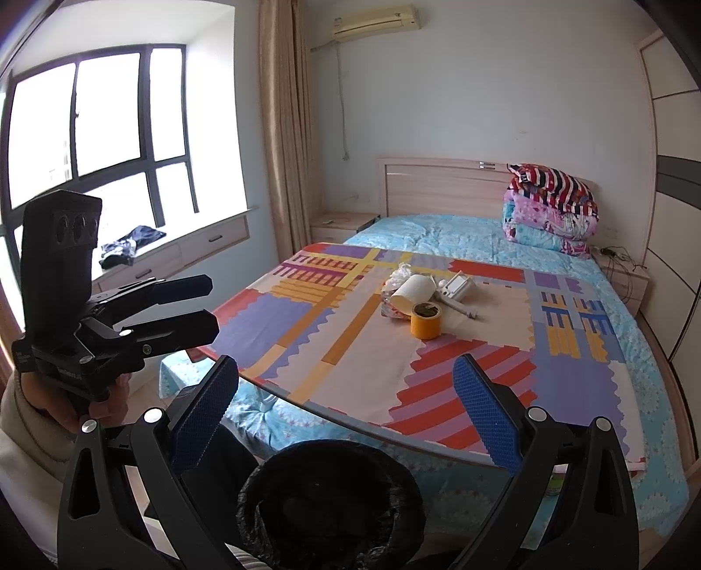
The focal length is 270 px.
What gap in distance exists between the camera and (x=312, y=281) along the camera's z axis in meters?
0.597

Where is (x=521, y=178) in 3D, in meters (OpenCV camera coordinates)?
(1.016, -0.643, 1.270)

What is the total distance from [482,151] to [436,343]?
1896 millimetres

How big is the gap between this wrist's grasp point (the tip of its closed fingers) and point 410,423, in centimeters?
20.0

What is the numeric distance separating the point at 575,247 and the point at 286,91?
2299 millimetres

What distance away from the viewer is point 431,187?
198.5 cm

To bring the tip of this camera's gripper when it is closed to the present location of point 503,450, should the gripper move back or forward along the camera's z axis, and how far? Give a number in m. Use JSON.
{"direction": "back", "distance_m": 0.067}

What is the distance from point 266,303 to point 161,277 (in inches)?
46.50

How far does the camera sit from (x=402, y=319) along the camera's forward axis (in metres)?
0.447

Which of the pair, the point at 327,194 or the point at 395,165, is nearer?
the point at 395,165

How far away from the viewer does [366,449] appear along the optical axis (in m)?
0.344

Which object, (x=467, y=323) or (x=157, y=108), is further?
(x=157, y=108)

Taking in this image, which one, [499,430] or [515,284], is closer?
[499,430]

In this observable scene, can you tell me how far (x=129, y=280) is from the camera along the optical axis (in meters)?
1.084

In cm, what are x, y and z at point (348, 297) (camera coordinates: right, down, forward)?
(-0.4, 2.0, 52.6)

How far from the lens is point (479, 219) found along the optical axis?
188.4 cm

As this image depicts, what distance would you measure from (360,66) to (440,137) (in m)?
0.970

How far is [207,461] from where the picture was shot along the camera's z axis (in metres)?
0.355

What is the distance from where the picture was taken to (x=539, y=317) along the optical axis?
0.396m

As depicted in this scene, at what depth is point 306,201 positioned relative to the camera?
2.097 m

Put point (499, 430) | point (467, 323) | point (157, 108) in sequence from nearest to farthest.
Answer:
point (499, 430)
point (467, 323)
point (157, 108)

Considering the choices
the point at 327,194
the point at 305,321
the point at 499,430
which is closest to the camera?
the point at 499,430

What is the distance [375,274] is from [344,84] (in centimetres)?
219.5

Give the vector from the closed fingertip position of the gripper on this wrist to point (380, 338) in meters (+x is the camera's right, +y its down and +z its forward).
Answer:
(0.046, 0.044, 0.282)

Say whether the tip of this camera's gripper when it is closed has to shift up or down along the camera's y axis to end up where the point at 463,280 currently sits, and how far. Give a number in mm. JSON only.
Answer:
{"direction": "up", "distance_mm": 48}

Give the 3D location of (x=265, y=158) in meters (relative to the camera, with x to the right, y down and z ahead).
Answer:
(-0.629, -0.953, 1.769)

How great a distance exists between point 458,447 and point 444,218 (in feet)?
6.457
